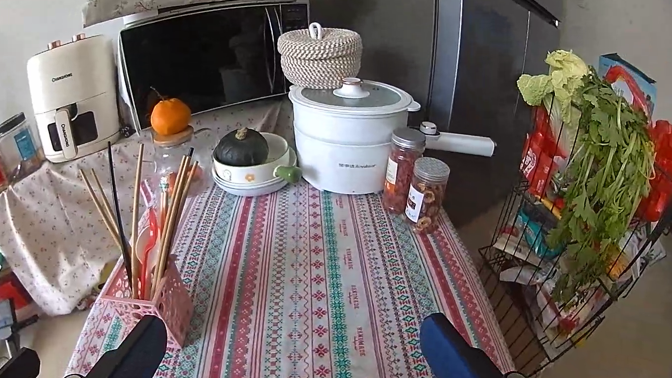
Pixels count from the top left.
Question: If one person said the dark squash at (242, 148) is left of the white cooker and another said the white cooker is left of the dark squash, which claim would be right, the second claim or the first claim?
Answer: the first claim

Question: Would moving the dark squash leftward in the camera view bring it horizontally closer to the white cooker?
Answer: no

